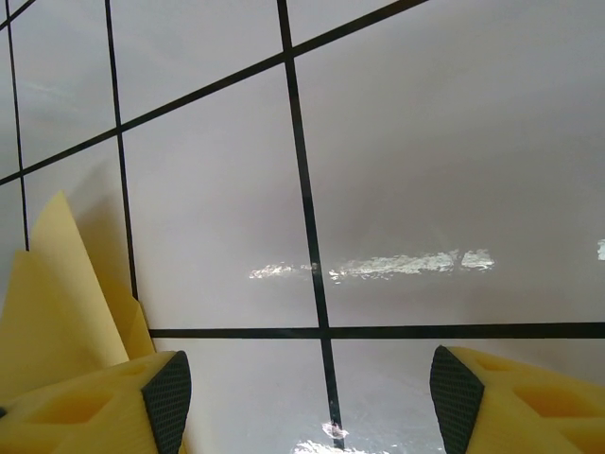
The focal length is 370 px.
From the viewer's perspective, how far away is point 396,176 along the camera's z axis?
0.116 meters

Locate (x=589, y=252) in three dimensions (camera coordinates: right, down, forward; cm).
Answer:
(7.2, 0.5, 9.2)

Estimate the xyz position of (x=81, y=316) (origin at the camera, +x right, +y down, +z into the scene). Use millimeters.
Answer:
(-114, 44, 191)

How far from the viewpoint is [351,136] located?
0.123m

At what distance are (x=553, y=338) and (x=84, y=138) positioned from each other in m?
0.223

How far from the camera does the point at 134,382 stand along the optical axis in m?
0.073

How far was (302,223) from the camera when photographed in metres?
0.133

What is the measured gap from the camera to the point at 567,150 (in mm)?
94

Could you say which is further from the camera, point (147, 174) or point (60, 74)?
point (60, 74)

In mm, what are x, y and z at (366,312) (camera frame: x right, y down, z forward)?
(21, 27, 122)

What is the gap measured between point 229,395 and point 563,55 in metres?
0.158

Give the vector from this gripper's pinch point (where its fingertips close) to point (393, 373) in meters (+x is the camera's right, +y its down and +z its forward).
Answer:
(0.027, 0.010, 0.024)

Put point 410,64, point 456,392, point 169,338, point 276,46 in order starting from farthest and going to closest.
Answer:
point 169,338
point 276,46
point 410,64
point 456,392

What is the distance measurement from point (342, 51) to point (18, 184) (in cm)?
22.5

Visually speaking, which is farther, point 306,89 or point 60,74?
point 60,74

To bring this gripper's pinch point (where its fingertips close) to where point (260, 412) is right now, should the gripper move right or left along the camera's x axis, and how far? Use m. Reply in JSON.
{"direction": "left", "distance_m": 0.018}

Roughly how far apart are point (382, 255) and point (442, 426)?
0.164 ft

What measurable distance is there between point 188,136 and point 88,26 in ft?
0.328

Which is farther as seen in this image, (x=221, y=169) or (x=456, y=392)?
(x=221, y=169)

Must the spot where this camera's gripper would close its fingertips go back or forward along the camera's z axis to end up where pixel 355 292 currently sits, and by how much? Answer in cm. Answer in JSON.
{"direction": "forward", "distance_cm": 3.0}

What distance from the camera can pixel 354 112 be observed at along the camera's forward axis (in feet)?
0.403

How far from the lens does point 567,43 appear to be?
3.71 inches

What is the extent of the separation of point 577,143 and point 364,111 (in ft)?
0.193

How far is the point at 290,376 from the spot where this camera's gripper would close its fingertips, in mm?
47

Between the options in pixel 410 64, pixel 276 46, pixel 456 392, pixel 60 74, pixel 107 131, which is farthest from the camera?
pixel 60 74

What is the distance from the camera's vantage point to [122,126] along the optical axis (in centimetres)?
18.2

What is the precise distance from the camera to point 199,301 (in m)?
0.158
